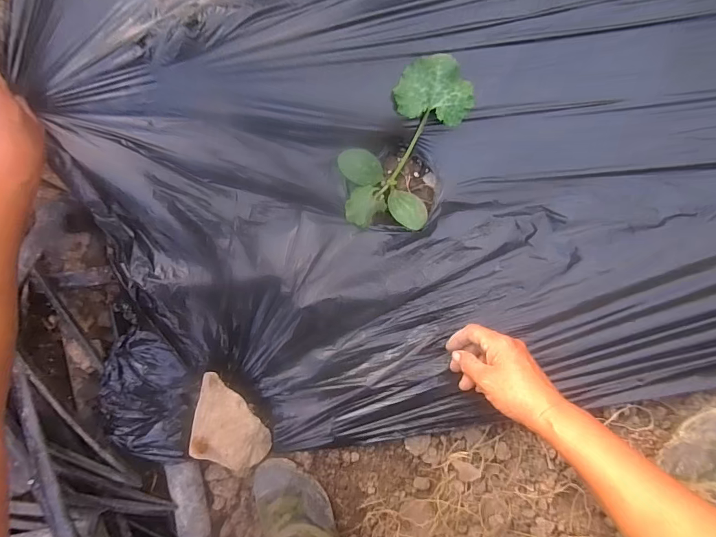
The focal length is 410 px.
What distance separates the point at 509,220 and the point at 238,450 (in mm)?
453

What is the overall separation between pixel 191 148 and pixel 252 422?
33.2 centimetres

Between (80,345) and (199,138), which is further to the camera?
(80,345)

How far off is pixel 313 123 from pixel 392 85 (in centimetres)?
10.3

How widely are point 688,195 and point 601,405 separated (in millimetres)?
300

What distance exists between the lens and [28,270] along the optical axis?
44.3 cm

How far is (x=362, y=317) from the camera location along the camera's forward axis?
52.3 centimetres

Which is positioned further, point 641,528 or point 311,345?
point 311,345

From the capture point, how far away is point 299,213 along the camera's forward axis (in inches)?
19.81

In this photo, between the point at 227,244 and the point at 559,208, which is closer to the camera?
the point at 227,244

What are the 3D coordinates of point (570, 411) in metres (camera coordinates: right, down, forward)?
(0.187, 0.126, 0.363)

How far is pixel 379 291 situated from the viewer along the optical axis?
514 mm

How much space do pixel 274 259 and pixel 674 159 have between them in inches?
20.73

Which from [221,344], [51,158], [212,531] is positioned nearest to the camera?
[51,158]

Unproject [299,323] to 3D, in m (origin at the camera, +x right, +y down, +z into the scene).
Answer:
(-0.072, 0.068, 0.502)

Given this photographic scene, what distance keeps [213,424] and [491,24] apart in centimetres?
57.6

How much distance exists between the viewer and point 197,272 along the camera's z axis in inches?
17.99

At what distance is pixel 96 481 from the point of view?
20.01 inches

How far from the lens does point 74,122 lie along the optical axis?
418 mm

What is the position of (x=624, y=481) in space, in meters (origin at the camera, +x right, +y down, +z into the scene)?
(0.202, 0.162, 0.311)

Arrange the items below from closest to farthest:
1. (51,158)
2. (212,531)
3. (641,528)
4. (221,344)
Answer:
(641,528), (51,158), (221,344), (212,531)

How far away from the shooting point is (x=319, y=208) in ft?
1.673

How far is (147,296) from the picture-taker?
1.455 ft
